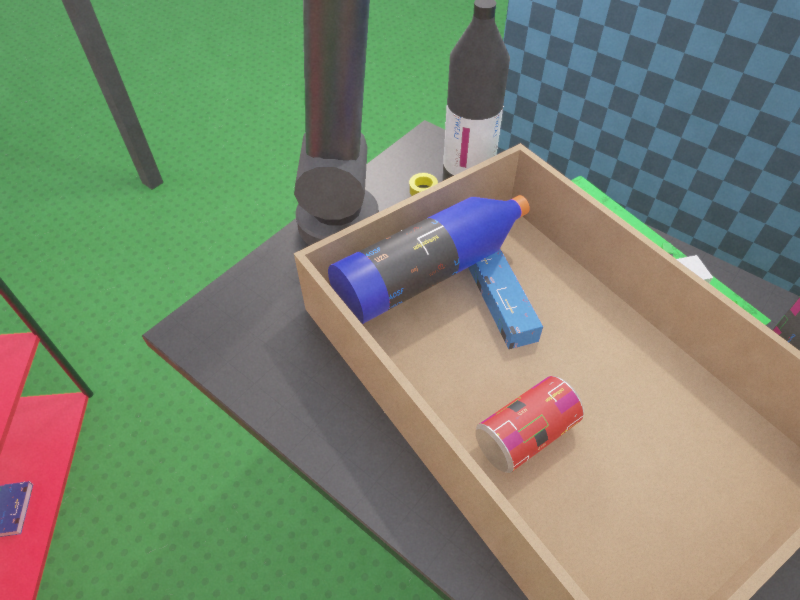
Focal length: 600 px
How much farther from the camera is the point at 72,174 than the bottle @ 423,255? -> Approx. 1436 mm.
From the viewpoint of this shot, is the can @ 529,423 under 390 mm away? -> No.
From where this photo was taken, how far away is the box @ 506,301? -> Approx. 846 mm.
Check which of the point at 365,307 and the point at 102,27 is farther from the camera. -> The point at 102,27.
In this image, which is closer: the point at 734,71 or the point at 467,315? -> The point at 467,315.
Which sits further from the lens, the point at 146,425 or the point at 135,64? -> The point at 135,64.
